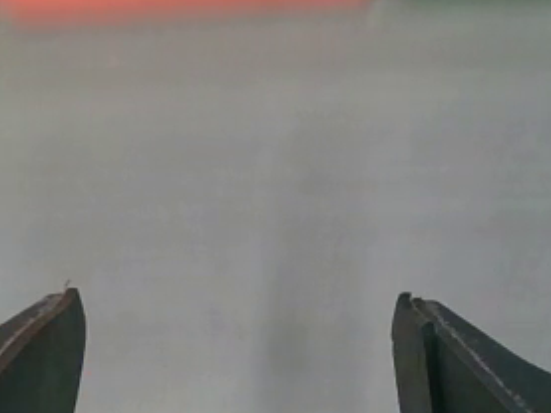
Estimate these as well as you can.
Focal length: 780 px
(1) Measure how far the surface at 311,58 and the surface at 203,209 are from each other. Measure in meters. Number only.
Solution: 0.079
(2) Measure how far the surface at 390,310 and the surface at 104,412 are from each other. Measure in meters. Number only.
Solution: 0.124
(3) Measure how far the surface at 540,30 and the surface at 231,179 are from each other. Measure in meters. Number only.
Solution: 0.139
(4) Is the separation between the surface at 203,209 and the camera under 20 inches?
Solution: Yep
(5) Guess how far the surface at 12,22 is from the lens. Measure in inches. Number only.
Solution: 14.1
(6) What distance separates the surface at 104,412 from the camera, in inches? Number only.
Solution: 12.4
